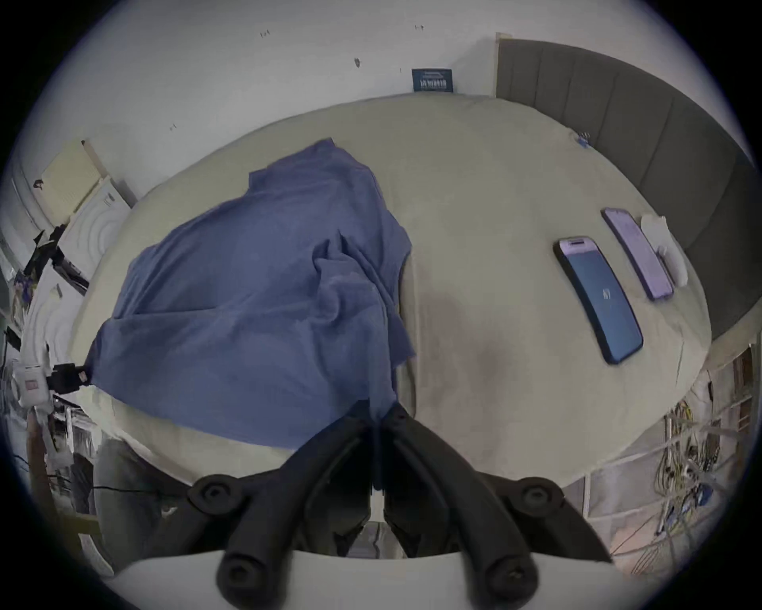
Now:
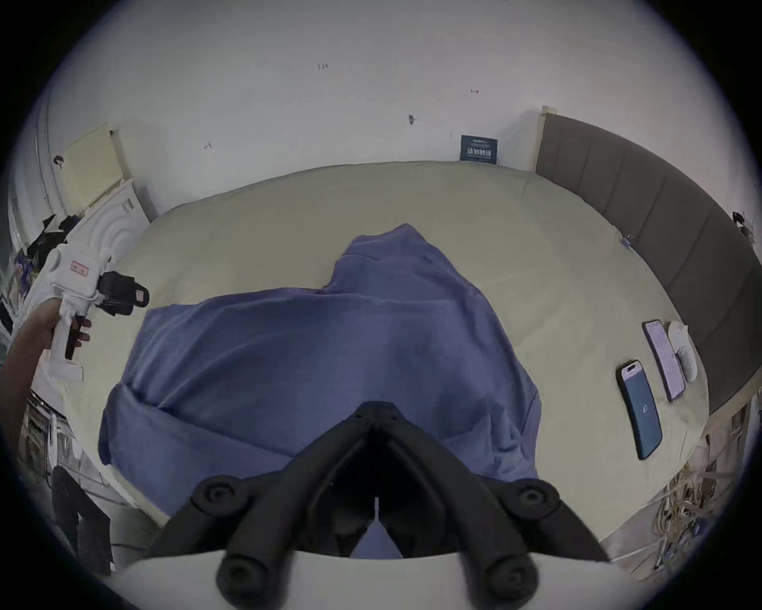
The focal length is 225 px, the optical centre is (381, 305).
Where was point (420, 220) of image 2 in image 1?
[341, 140]
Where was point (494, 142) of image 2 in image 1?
[448, 72]
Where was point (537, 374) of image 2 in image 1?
[423, 238]
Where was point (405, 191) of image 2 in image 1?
[339, 123]
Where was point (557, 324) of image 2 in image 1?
[464, 197]
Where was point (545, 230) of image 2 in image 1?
[476, 131]
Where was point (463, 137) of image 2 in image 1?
[414, 71]
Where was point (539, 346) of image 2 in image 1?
[433, 214]
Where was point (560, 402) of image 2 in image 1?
[456, 266]
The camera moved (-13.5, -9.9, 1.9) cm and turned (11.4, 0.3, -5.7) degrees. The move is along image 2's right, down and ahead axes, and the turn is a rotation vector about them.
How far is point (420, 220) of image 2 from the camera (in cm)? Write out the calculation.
Same point in image 1: (341, 140)
Lens distortion: too large to triangulate
Estimated depth ≈ 43.5 cm
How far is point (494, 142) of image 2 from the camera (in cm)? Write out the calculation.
Same point in image 1: (448, 72)
Lens distortion: too large to triangulate
Estimated depth ≈ 75.1 cm
